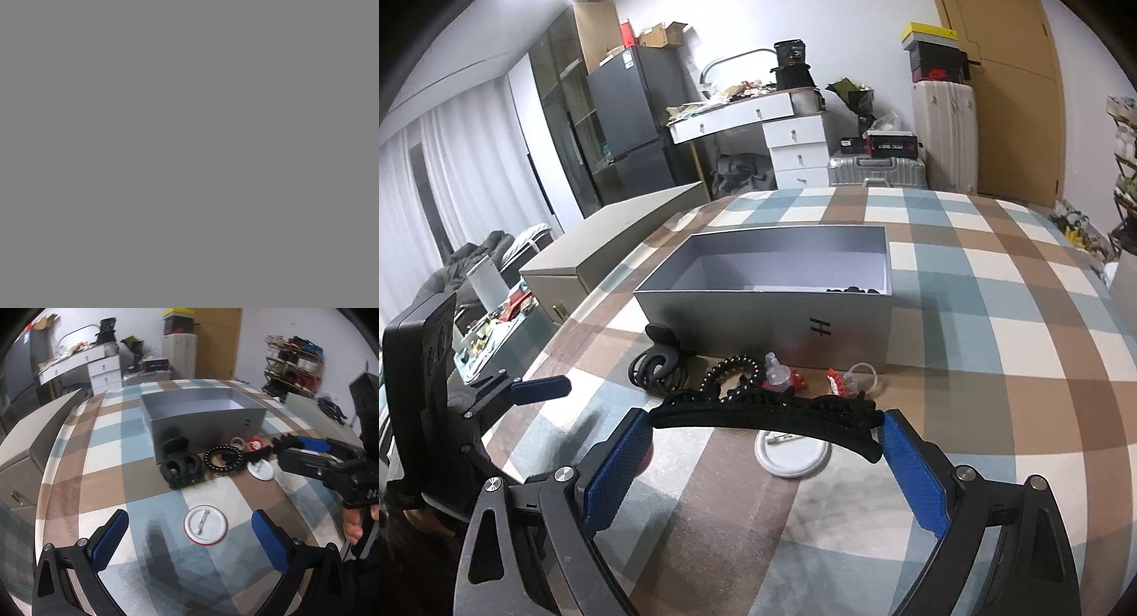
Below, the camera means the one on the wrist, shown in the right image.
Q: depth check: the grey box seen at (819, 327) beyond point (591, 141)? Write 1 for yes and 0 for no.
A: 0
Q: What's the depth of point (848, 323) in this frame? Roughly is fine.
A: 16 centimeters.
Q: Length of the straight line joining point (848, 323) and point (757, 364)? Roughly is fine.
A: 7 centimeters.
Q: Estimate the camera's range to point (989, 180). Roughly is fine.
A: 136 centimeters.
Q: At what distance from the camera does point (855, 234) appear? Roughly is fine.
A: 22 centimeters.
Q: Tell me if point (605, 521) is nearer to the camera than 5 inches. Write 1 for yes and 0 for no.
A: 1
